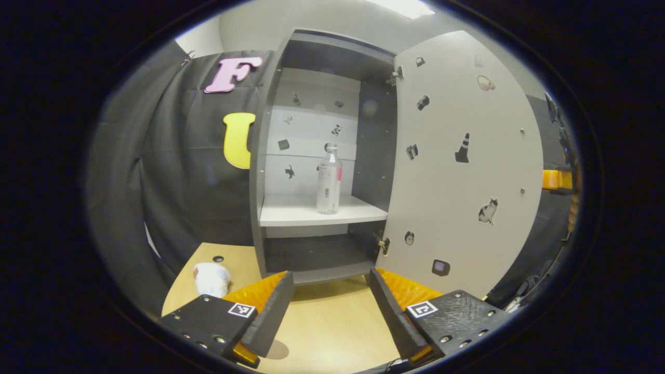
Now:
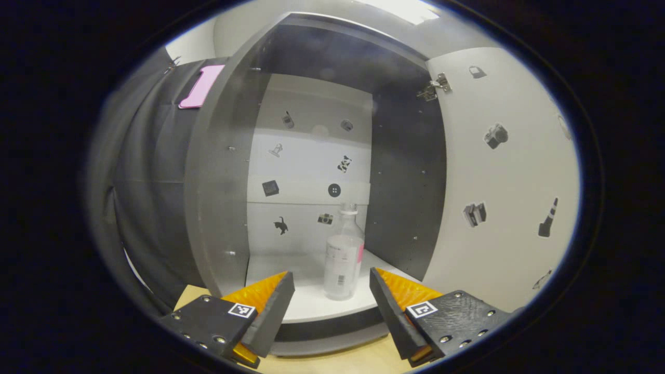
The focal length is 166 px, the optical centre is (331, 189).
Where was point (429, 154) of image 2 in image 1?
[389, 119]
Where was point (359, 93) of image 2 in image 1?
[350, 80]
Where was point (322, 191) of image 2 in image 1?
[320, 148]
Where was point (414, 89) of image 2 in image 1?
[384, 78]
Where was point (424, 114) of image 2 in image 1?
[388, 93]
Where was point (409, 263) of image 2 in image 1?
[380, 196]
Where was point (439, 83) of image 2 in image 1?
[398, 73]
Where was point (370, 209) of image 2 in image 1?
[356, 163]
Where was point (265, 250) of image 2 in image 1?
[276, 191]
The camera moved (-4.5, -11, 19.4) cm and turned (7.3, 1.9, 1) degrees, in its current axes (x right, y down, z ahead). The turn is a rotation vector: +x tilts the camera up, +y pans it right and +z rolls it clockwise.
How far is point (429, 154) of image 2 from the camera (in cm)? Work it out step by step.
Same point in image 1: (389, 119)
Lens distortion: too large to triangulate
Depth by eye ~ 30.5 cm
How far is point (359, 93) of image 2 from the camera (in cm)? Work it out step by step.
Same point in image 1: (350, 80)
Lens distortion: too large to triangulate
Depth by eye ~ 49.2 cm
